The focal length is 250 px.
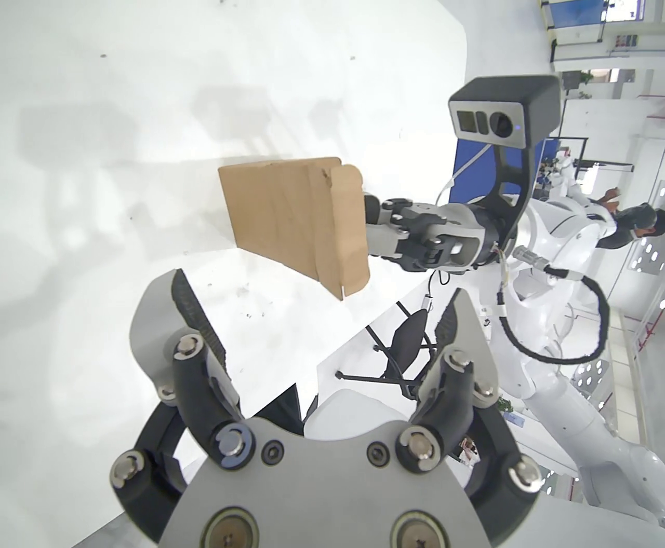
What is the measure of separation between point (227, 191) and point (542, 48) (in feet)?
21.118

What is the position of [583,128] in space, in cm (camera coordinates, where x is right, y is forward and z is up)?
(528.4, 452.6, 308.6)

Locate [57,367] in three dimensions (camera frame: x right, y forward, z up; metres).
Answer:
(-0.208, 0.179, -0.068)

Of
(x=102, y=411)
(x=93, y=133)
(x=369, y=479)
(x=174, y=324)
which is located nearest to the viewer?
(x=369, y=479)

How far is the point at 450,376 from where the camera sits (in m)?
0.077

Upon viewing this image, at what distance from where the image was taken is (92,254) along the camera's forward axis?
0.587ft

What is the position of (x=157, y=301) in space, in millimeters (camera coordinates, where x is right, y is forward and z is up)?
(-57, 84, -7)

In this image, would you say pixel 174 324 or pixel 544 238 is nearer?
pixel 174 324

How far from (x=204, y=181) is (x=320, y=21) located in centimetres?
22.4

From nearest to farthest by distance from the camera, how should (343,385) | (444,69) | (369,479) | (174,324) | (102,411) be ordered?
(369,479) < (174,324) < (102,411) < (444,69) < (343,385)

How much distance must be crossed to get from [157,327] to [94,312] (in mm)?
171

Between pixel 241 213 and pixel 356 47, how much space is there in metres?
0.276

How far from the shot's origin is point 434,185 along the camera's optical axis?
58.5 centimetres

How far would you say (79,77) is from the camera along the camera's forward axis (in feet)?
0.469

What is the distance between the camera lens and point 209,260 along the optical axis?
249 millimetres

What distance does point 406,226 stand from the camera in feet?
0.611

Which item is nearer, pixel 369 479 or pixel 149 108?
pixel 369 479

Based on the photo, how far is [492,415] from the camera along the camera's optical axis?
76 millimetres

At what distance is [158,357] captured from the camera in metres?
0.076

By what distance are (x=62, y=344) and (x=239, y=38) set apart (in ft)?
0.968

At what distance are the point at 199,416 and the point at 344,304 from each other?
0.390 m

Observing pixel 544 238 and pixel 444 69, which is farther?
pixel 444 69

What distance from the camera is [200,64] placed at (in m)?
0.192
